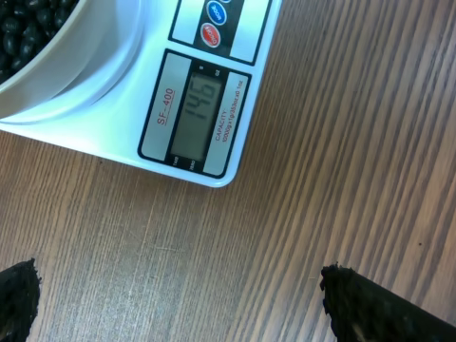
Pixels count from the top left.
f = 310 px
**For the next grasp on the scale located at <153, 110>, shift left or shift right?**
Relative to my fingers, the scale located at <153, 110> is on my left.

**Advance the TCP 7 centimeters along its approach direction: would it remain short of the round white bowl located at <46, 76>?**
no

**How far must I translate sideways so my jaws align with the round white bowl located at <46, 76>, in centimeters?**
The left/right displacement of the round white bowl located at <46, 76> relative to the tool tip is 5.3 centimeters to the left.

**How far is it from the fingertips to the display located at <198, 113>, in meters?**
The straight-line distance between the gripper tips and the display located at <198, 113> is 0.116 meters.

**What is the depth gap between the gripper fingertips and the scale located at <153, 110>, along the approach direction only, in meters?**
The along-axis distance from the fingertips to the scale located at <153, 110> works out to 0.112 meters.

